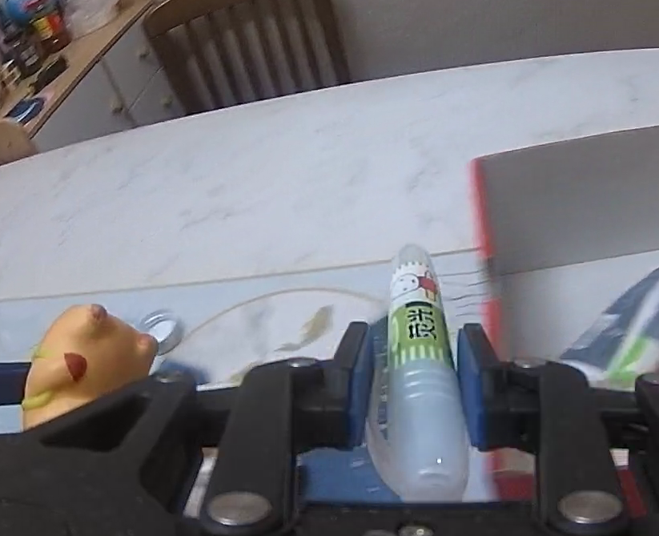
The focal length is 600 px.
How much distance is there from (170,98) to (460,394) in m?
1.388

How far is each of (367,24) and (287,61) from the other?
8.17 inches

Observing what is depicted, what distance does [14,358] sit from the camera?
0.549 m

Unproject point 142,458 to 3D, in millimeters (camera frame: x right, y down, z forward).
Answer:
(-24, 25, 72)

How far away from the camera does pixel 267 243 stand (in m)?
0.546

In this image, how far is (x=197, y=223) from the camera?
1.984 feet

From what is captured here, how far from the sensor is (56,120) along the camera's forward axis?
3.212 ft

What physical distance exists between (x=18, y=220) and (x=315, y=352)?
1.795 feet

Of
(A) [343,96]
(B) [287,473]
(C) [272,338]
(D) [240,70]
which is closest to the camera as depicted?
(B) [287,473]

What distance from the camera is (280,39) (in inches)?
51.65

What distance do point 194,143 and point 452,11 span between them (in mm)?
818

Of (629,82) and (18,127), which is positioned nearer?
(629,82)

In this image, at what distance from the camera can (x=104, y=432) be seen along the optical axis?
0.085m

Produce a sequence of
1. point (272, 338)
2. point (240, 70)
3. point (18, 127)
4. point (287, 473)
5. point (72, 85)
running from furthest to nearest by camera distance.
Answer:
point (240, 70)
point (72, 85)
point (18, 127)
point (272, 338)
point (287, 473)

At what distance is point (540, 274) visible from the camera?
41.3cm

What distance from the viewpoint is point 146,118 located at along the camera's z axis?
4.169ft

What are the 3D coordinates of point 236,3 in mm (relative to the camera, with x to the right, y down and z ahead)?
(-226, -588, 1249)

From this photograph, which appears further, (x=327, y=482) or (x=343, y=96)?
(x=343, y=96)

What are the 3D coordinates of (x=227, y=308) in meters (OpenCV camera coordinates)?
(-0.087, 0.035, 0.502)

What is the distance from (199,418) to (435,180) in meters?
0.463

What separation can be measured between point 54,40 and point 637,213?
1317 mm

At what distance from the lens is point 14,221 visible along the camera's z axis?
0.756 meters

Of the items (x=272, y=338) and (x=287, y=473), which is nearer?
(x=287, y=473)
